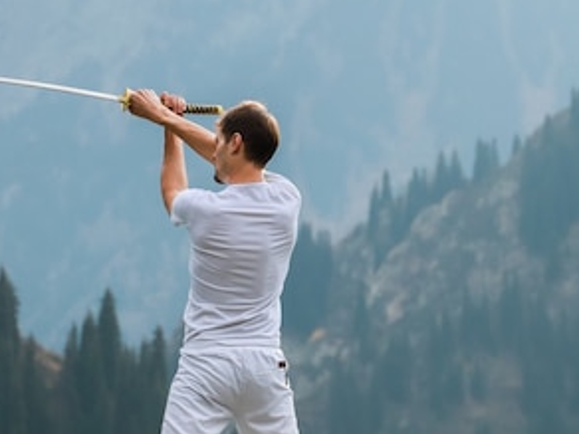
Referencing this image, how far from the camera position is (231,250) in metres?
18.4

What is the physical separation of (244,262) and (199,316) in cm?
40

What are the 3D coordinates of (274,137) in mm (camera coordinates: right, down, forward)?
(-78, -413, 18107)

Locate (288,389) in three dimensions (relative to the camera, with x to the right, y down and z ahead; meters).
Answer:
(-0.01, 0.92, 18.62)

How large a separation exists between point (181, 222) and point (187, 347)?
2.83ft

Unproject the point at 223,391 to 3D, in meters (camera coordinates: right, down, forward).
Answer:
(-0.35, 0.92, 18.26)

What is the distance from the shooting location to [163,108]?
62.8ft

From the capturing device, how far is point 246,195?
1845 centimetres

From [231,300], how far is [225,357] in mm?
370

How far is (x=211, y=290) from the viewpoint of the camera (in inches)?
726

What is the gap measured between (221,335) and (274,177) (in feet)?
4.60

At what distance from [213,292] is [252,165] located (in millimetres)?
713

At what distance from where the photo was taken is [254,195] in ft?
60.7

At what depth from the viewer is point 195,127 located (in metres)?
18.9

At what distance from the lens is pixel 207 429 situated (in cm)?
1841

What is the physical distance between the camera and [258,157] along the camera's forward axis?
60.0 feet

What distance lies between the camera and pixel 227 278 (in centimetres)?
1838
